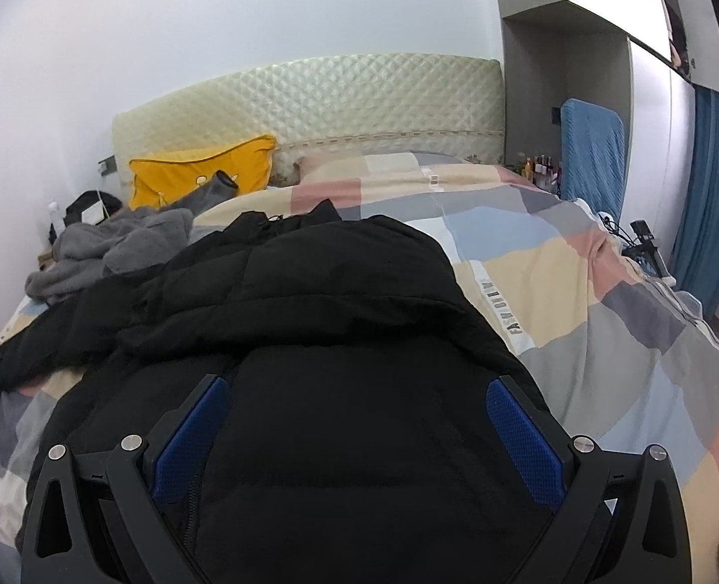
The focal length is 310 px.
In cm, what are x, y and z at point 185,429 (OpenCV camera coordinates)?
(-5.3, 4.2, 7.7)

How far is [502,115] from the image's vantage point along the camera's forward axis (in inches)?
42.72

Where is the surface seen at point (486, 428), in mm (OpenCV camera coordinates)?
(108, 116, 230)

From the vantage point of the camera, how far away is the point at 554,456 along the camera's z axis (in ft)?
0.206

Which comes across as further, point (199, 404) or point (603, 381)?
point (603, 381)

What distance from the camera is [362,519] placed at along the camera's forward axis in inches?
5.87

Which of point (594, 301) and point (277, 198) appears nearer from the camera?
point (594, 301)

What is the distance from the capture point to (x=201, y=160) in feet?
3.207

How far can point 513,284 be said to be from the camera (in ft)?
1.516

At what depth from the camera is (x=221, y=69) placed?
3.135ft

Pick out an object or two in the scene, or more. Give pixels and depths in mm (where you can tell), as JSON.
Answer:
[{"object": "black puffer jacket", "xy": [357, 405], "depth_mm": 237}, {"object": "patchwork duvet", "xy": [625, 315]}]

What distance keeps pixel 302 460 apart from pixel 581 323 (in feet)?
1.277

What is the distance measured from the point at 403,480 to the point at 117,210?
5.474 ft

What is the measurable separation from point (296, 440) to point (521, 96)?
150.0cm

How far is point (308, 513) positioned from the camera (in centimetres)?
15.0

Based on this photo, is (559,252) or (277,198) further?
(277,198)

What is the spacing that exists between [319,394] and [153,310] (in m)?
0.262

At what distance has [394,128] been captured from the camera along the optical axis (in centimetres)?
109.2
